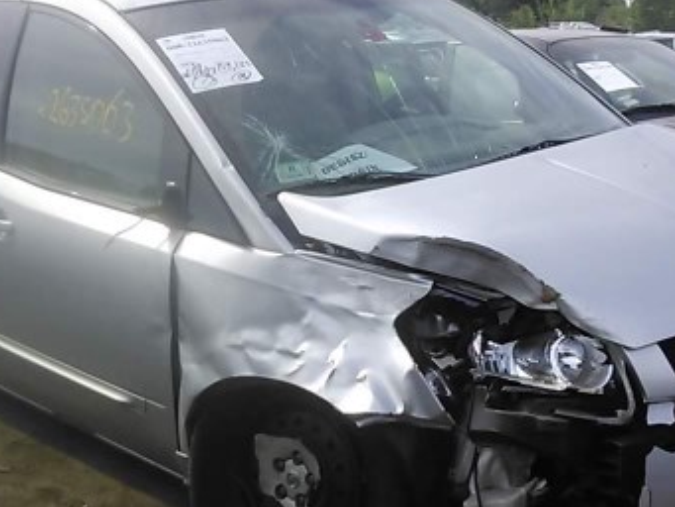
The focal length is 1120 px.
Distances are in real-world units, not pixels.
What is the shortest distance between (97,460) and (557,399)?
2195mm

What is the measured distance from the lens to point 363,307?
2848 millimetres

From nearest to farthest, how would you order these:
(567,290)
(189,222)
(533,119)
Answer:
(567,290), (189,222), (533,119)

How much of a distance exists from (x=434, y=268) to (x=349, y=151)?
672 millimetres

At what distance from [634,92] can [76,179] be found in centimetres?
369

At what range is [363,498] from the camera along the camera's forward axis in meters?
2.95

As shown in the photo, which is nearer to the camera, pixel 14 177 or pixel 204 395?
pixel 204 395

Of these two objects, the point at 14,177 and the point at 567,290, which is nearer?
the point at 567,290

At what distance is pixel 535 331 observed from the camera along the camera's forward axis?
2778 mm

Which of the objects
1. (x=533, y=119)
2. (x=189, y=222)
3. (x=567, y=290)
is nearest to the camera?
(x=567, y=290)

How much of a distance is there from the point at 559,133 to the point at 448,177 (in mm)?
687

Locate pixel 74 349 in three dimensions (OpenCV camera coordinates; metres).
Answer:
(-0.87, 0.32, 3.69)

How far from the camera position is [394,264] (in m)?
2.90

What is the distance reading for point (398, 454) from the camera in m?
2.78

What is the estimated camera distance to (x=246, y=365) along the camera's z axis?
3.05 m

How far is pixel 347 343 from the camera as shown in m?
2.86

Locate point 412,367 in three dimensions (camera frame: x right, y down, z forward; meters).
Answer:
(0.19, 0.28, 2.74)

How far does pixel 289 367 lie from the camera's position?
2.95 metres

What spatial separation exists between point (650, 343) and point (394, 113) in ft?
4.18

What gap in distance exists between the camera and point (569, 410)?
2.68 metres

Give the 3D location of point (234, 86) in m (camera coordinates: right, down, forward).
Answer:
(-0.31, -0.50, 3.43)

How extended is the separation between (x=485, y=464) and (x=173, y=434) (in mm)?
1068

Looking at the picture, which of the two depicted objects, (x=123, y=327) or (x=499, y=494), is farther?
(x=123, y=327)
